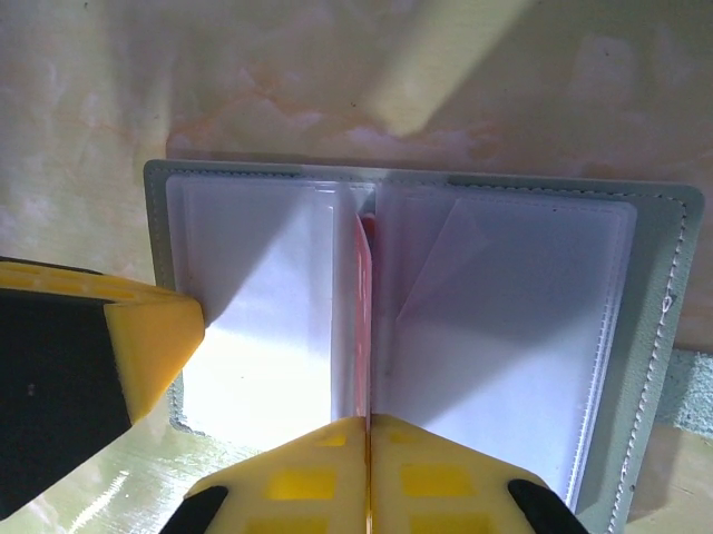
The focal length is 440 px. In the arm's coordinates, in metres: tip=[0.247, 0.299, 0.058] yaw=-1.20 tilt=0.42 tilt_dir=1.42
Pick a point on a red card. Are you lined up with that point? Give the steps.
Red card: pixel (363, 323)
Going straight down, the gripper lands at: (414, 360)
Gap right in the picture ≈ -0.013 m
Gap up in the picture ≈ 0.014 m
Picture right, in the arm's axes = (cos(yaw), sin(yaw)) = (cos(-1.20), sin(-1.20)) = (0.362, -0.932)
Picture up, in the arm's axes = (-sin(yaw), cos(yaw)) = (0.932, 0.362)
Move = gap right × picture right + gap up × picture up = -0.013 × (0.362, -0.932) + 0.014 × (0.932, 0.362) = (0.008, 0.017) m
New position = tip + move = (0.247, 0.299) + (0.008, 0.017) = (0.255, 0.316) m
Distance to move = √(0.008² + 0.017²) = 0.019 m
Lined up (within 0.02 m)? 0.019 < 0.02, so yes
